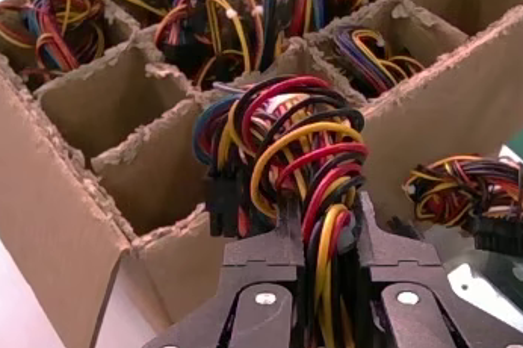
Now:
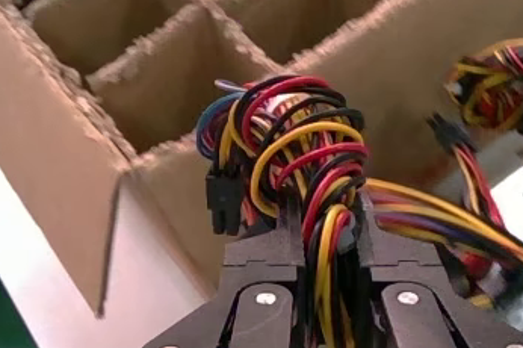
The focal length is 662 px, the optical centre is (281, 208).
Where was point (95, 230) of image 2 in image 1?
[91, 299]
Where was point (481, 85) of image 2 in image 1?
[432, 189]
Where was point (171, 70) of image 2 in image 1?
[164, 154]
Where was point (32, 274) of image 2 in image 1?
[5, 322]
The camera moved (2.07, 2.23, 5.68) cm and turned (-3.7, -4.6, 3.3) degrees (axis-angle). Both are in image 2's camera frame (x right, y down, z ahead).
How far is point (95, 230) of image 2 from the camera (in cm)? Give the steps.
Same point in image 1: (91, 299)
Lens distortion: small
With the camera's turn undone = (91, 299) rotated by (3.7, 4.6, -3.3) degrees = (153, 263)
Shift in x = 153 - 95 = 58 px
Pixels from centre = 153 - 281 = -128 px
Depth = (focal length · move right - pixels from centre · move ahead) / shift = (662 · 2.07 - (-128) · 5.68) / 58 = (1370.34 - (-727.04)) / 58 = 2097.38 / 58 = 36.2 cm
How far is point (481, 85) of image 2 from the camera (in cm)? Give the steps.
Same point in image 1: (432, 189)
Lens distortion: small
With the camera's turn undone = (432, 189) rotated by (3.7, 4.6, -3.3) degrees = (487, 135)
Shift in y = 135 - 85 = 50 px
Pixels from centre = 135 - 208 = -73 px
Depth = (focal length · move down - pixels from centre · move ahead) / shift = (662 · 2.23 - (-73) · 5.68) / 50 = (1476.26 - (-414.64)) / 50 = 1890.9 / 50 = 37.8 cm
